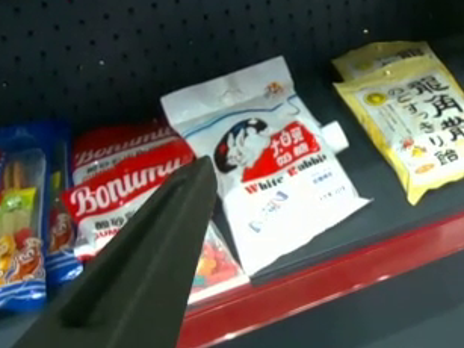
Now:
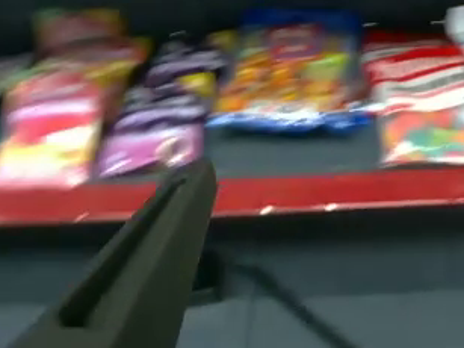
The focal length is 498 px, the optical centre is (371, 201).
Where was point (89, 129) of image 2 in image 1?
out of view
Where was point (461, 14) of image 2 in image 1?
[178, 101]
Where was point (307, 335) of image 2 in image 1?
out of view
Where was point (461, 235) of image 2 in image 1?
hidden
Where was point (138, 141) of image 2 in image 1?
out of view
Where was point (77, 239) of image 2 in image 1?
out of view
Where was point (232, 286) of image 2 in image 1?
out of view
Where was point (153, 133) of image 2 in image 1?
out of view
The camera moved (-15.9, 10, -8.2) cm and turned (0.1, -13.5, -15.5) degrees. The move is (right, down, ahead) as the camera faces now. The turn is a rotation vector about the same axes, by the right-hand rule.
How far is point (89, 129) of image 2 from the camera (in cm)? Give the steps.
Match in image 1: out of view, so can't triangulate
Depth by eye ≈ 56.0 cm
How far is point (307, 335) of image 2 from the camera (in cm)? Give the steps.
Match in image 1: out of view, so can't triangulate
Depth by eye ≈ 82.5 cm
